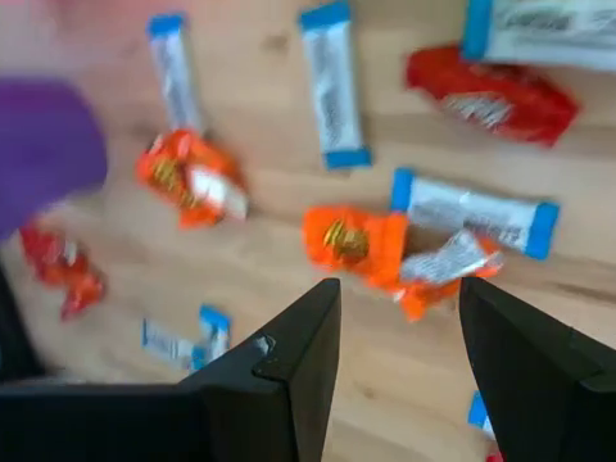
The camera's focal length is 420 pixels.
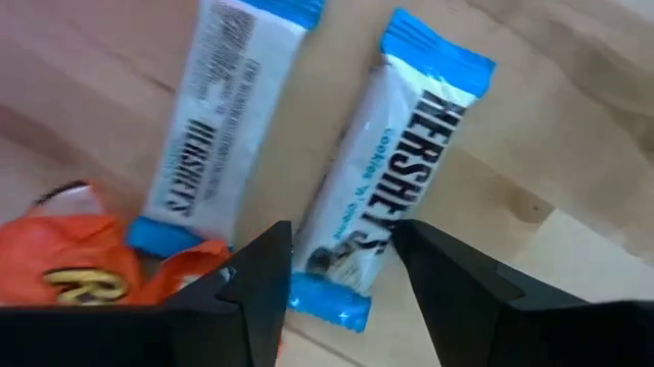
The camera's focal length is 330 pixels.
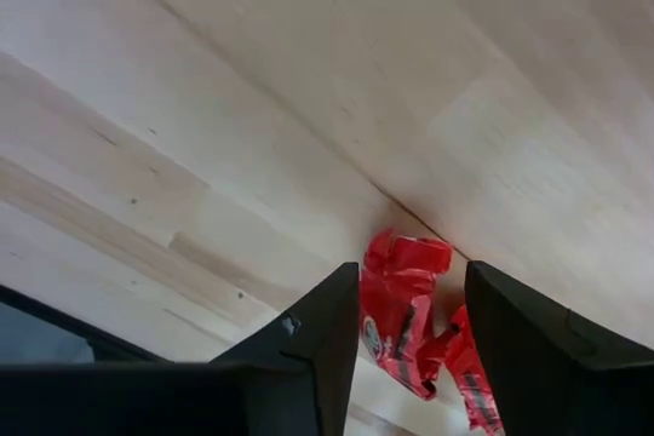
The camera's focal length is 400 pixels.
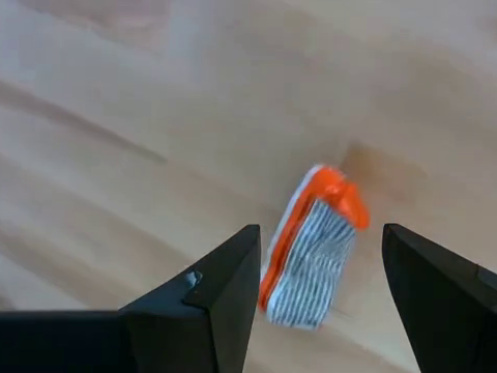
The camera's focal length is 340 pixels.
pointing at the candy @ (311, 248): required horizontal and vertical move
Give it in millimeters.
Left by 5 mm, down by 17 mm.
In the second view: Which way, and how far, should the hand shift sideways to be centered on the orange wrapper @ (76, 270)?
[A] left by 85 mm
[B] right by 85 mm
[A]
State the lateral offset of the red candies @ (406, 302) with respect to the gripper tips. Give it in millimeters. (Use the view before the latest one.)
Left by 4 mm.
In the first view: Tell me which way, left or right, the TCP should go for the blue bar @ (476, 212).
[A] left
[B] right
[B]
